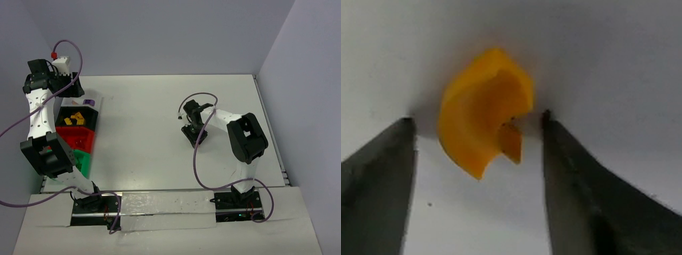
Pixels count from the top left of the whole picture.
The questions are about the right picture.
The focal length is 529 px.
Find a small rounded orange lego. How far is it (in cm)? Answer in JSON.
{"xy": [485, 107], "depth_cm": 13.5}
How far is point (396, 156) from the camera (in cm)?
12.1
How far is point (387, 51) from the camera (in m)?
0.133
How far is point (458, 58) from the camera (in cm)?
13.2
